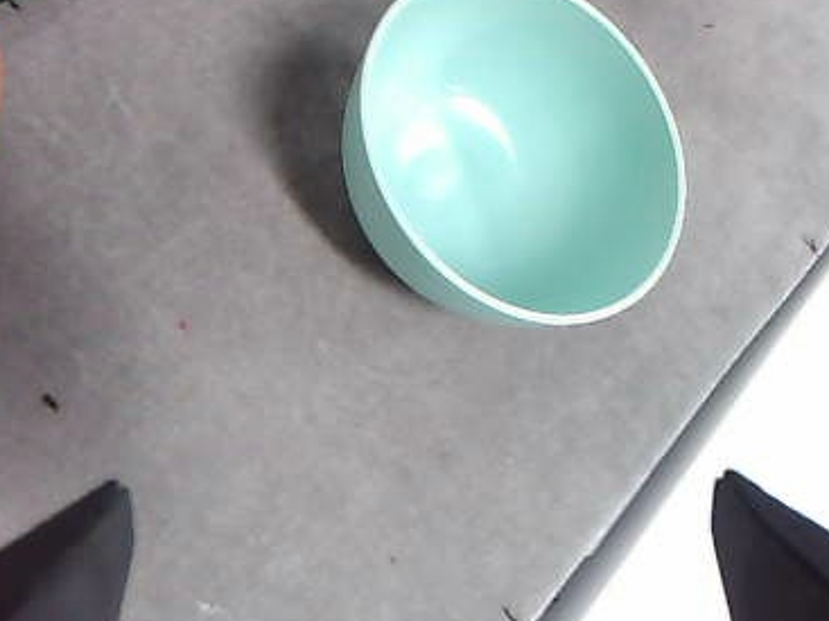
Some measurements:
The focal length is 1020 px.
L/R offset from the jaws to the bowl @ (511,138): right: 3 centimetres
camera range to the bowl: 38 centimetres
